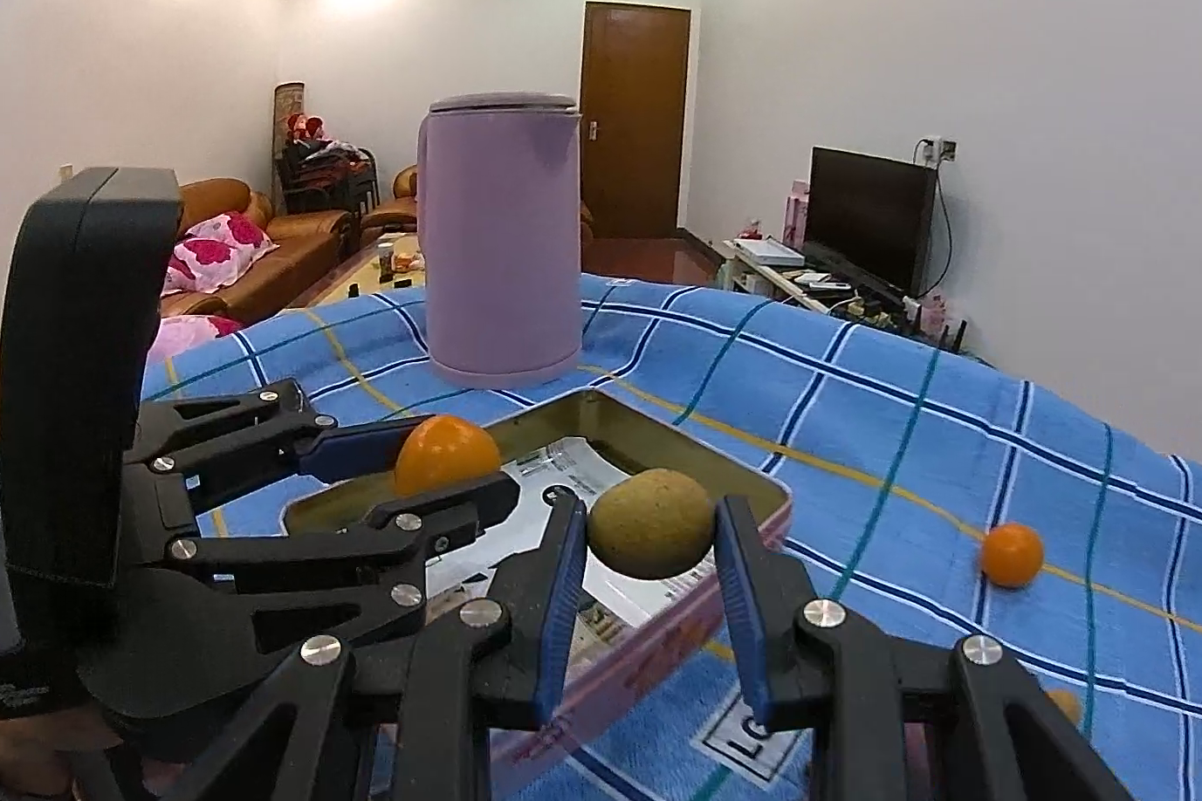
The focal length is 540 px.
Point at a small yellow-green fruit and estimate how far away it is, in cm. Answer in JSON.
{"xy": [651, 529], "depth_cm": 11.1}
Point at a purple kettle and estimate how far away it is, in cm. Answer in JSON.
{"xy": [497, 159], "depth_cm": 35.0}
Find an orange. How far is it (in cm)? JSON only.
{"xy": [448, 450], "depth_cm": 16.3}
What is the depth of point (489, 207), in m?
0.364
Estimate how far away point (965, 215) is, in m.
1.478
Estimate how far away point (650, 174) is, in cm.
430.1
